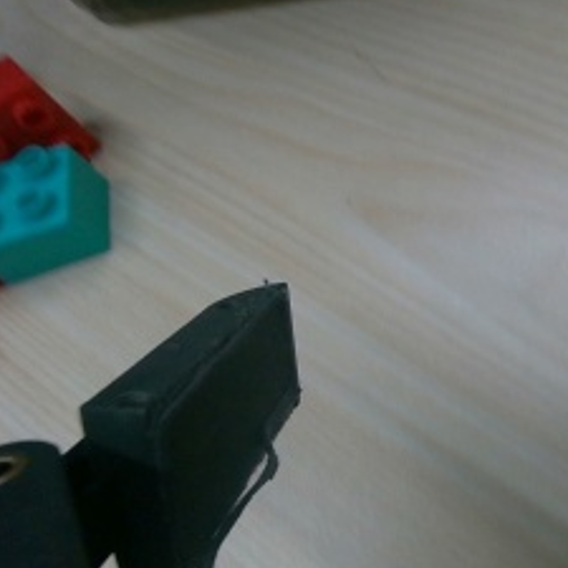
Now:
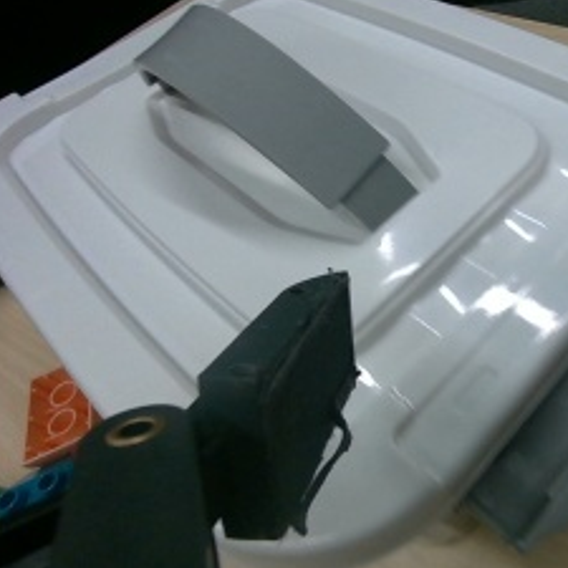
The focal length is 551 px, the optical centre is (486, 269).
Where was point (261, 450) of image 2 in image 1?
on the gripper
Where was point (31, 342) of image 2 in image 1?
out of view
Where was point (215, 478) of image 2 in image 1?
on the gripper
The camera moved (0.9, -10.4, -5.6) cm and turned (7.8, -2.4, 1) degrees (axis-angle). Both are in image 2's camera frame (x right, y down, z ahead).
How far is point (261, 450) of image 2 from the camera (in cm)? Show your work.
Match in image 1: it moves with the camera, so can't triangulate
Depth ≈ 6.6 cm
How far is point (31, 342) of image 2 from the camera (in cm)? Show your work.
Match in image 1: out of view, so can't triangulate
Depth ≈ 31.5 cm
